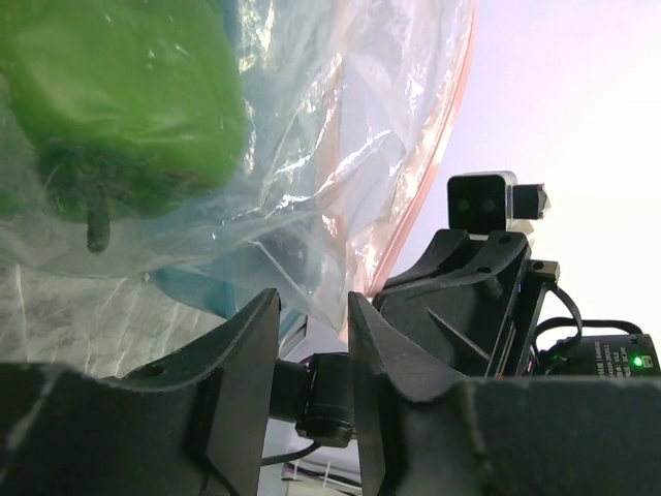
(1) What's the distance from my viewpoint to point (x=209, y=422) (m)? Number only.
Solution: 0.068
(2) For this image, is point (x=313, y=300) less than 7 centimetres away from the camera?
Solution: No
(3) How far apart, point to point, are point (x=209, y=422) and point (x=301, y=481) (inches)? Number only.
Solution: 29.6
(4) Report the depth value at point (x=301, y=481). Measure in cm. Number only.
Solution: 71.5
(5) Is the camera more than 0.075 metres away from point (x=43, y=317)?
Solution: Yes
